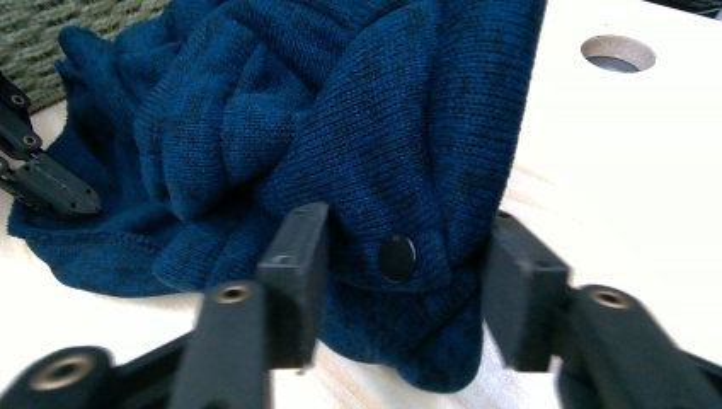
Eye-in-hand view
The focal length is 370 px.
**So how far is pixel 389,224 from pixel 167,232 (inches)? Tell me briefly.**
~5.8 inches

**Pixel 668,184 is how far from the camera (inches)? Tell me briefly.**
Roughly 7.9 inches.

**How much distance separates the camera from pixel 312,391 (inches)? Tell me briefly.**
That's 6.2 inches.

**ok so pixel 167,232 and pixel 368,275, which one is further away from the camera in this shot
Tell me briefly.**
The farther one is pixel 167,232.

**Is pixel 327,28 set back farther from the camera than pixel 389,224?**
yes

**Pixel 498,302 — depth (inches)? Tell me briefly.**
I'd estimate 3.3 inches.

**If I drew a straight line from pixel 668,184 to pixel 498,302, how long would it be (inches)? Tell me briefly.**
The distance is about 7.2 inches.

